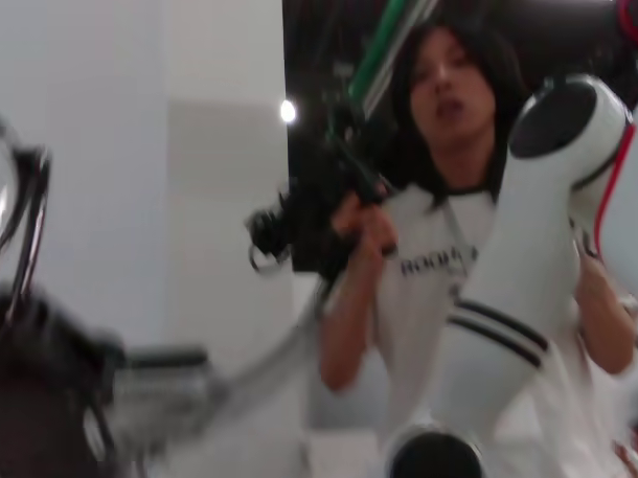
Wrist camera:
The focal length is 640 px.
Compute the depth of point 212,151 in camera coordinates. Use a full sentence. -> From the lens, point 212,151 is about 6.6 feet away.
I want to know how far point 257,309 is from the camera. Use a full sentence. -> Relative to the camera, point 257,309 sits at a depth of 6.2 feet.
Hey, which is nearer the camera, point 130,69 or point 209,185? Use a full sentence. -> The nearer to the camera, of point 130,69 and point 209,185, is point 130,69.
